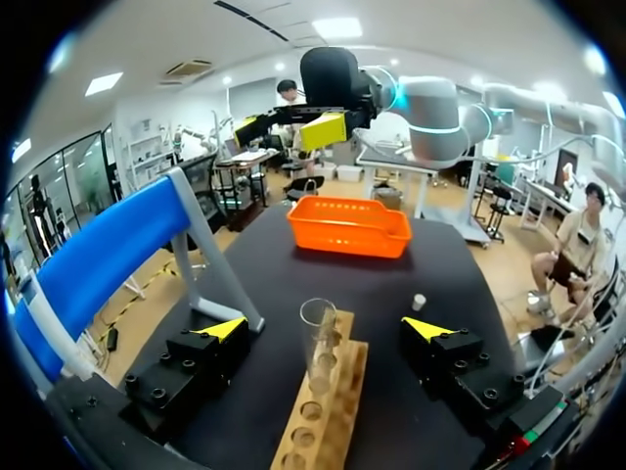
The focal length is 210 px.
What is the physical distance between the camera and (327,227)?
1.536 ft

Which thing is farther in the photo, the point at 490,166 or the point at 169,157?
the point at 169,157

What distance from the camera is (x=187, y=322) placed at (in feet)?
1.051

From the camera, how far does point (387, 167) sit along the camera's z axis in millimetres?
1575

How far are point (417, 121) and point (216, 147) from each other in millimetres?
2820

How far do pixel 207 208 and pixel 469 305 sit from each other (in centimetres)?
150.3

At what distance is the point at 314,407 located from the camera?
15.9 centimetres

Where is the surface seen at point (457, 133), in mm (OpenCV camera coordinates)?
(237, -197, 271)

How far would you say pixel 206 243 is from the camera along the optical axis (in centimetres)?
23.6

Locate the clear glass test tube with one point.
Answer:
(319, 343)

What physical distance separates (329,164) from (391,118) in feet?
7.268

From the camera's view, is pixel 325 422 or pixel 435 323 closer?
pixel 325 422

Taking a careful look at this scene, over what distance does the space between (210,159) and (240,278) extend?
1097 millimetres

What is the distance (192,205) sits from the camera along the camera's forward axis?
8.39 inches

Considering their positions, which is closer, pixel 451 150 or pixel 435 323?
pixel 451 150

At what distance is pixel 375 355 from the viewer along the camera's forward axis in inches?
11.19

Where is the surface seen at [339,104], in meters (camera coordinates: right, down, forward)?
(0.020, -0.170, 0.209)

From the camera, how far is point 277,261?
1.584 ft
